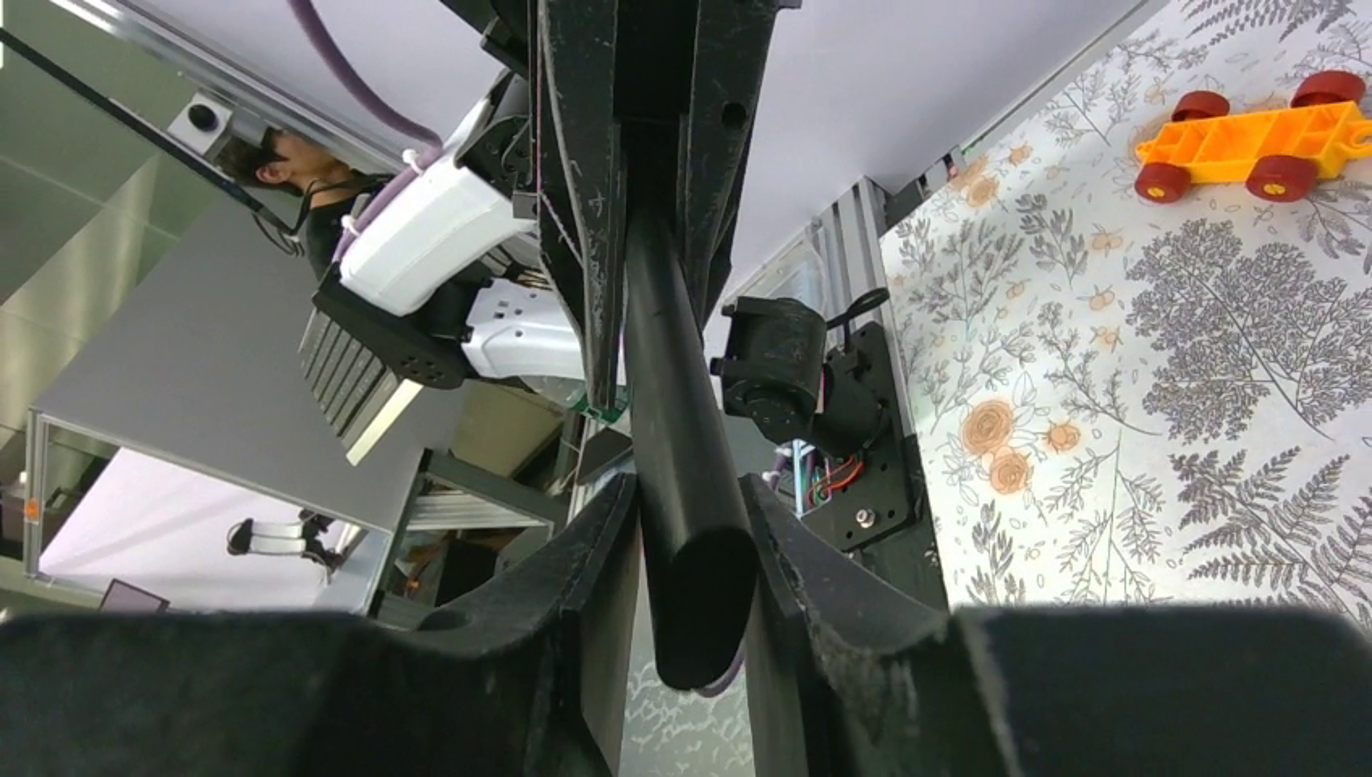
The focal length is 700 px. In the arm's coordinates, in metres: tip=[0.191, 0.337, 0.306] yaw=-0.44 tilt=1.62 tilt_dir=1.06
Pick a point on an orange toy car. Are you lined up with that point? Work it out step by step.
Orange toy car: at (1274, 149)
Spot straight below the gripper: (1293, 761)
Error right in the image ≈ 0.146 m, after correcting for the viewing angle (in raw pixels, the point is left of the landing spot)
Error up in the image ≈ 0.260 m
Image right, in the arm's axes = (cos(yaw), sin(yaw)) = (cos(-0.44), sin(-0.44)) = (0.905, -0.426)
Image up, in the arm's axes = (-sin(yaw), cos(yaw)) = (0.426, 0.905)
Move = error right · image right + error up · image up = 0.146 · (0.905, -0.426) + 0.260 · (0.426, 0.905) = (0.243, 0.173) m
New position = tip + move = (0.191, 0.337) + (0.243, 0.173) = (0.434, 0.510) m
Length of the move = √(0.243² + 0.173²) = 0.298 m
Lined up (within 0.02 m)? 0.298 ≥ 0.02, so no
